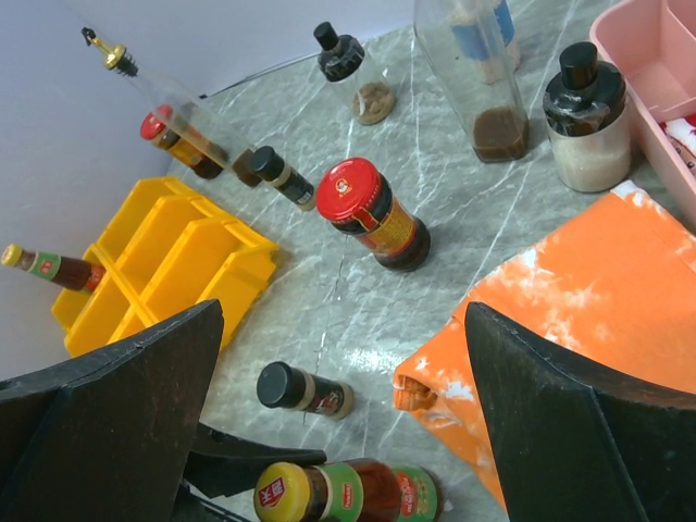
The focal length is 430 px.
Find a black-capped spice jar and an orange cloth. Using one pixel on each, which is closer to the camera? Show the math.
Black-capped spice jar: pixel (284, 386), depth ≈ 37.0 cm
Orange cloth: pixel (605, 287), depth ≈ 32.8 cm
Compare the depths: 32.8 < 37.0
Closer to the camera: orange cloth
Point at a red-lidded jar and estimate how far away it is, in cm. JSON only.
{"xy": [356, 200], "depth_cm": 37.4}
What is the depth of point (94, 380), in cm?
8.0
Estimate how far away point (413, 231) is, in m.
0.440
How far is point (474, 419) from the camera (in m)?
0.330
